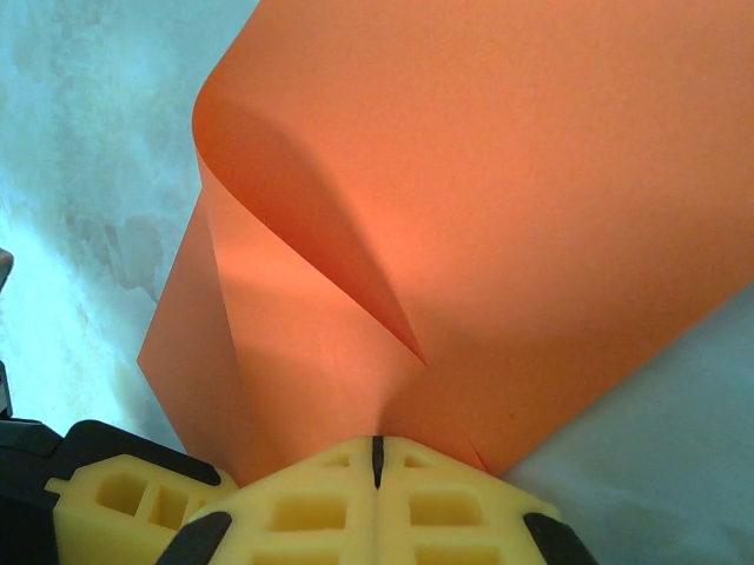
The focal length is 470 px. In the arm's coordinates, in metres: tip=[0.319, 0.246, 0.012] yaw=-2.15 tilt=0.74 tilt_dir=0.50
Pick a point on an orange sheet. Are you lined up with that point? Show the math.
Orange sheet: pixel (469, 206)
Spot straight below the gripper: (383, 460)
Gap right in the picture ≈ 0.019 m
Gap up in the picture ≈ 0.051 m
Picture right, in the arm's axes = (cos(yaw), sin(yaw)) = (cos(-2.15), sin(-2.15)) = (-0.547, -0.837)
Picture up, in the arm's axes = (-sin(yaw), cos(yaw)) = (0.837, -0.547)
Move = gap right × picture right + gap up × picture up = 0.019 × (-0.547, -0.837) + 0.051 × (0.837, -0.547) = (0.032, -0.044) m
New position = tip + move = (0.319, 0.246) + (0.032, -0.044) = (0.351, 0.202) m
Distance to move = √(0.032² + (-0.044)²) = 0.054 m
Lined up (within 0.02 m)? 0.054 ≥ 0.02, so no
